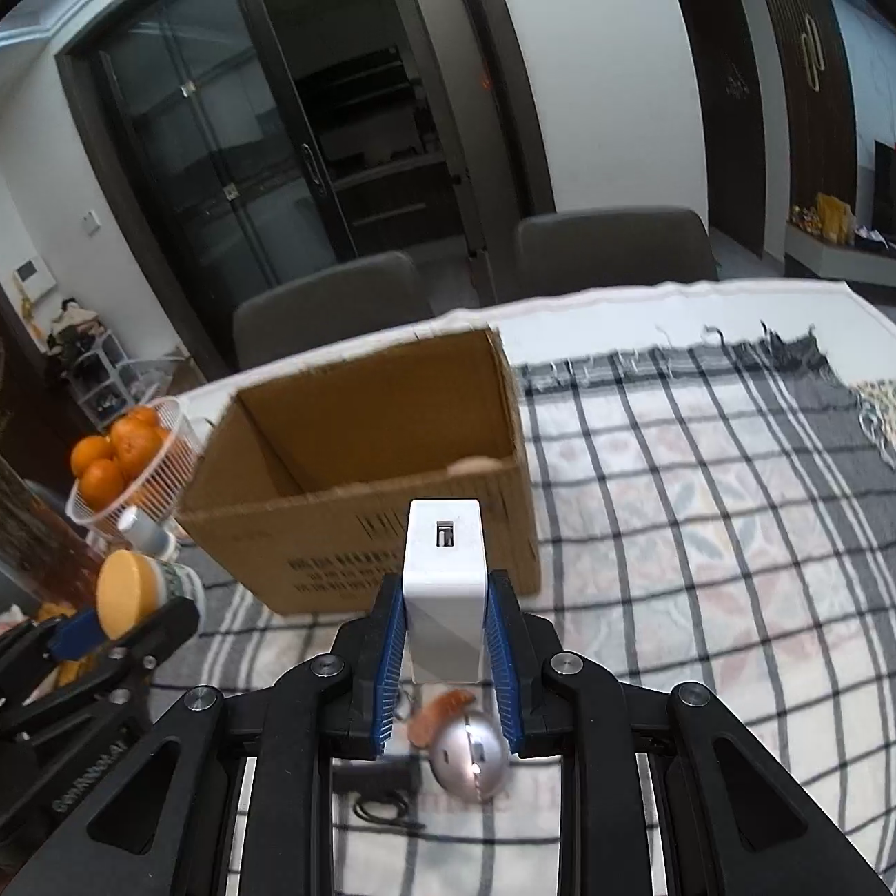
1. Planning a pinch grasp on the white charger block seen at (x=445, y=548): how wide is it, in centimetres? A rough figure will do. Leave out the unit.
2
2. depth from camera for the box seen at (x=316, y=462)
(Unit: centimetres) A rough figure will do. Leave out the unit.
40
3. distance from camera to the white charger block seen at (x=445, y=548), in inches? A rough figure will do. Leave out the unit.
4
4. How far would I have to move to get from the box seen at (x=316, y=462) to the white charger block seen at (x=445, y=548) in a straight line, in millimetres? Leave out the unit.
312
